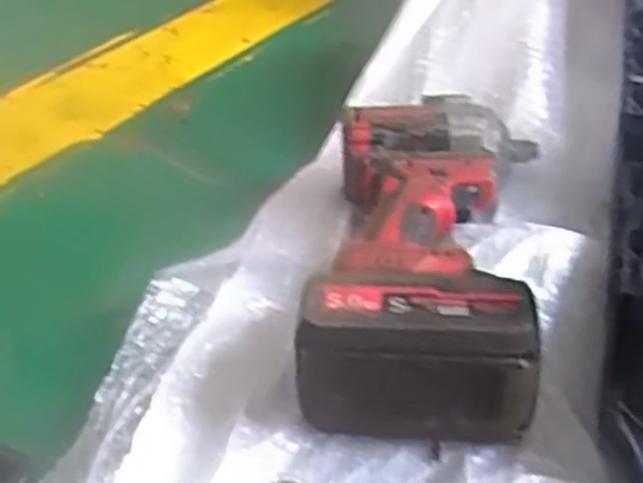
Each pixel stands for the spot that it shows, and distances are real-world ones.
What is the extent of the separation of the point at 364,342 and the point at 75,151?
1.344ft

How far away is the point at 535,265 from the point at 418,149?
0.377ft

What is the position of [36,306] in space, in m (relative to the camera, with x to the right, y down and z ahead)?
(-0.201, 0.046, 0.595)

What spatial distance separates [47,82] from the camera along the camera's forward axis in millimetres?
831

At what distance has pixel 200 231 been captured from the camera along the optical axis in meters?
0.613

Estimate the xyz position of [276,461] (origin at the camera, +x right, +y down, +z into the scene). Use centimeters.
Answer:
(-2.3, 11.4, 43.7)

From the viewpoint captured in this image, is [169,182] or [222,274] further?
[169,182]

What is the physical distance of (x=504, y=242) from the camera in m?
0.533

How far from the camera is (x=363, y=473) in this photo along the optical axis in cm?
43.0

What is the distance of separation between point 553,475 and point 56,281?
0.367 metres

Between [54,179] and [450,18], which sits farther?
[450,18]

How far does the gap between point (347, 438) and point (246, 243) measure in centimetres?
17.5

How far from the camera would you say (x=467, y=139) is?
1.866ft

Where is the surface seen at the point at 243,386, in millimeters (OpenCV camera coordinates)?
(-42, 79, 460)

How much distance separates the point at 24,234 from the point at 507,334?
391 mm

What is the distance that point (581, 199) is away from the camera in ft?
1.995

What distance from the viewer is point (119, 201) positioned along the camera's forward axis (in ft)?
2.113

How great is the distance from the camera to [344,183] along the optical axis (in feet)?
1.978

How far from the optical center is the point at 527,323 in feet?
1.308

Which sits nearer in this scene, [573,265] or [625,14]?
[573,265]

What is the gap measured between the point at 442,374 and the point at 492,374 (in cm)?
2.4

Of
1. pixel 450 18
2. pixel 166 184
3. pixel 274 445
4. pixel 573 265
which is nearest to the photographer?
pixel 274 445

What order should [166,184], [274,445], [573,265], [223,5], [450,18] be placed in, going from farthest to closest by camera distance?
[223,5] > [450,18] > [166,184] > [573,265] > [274,445]
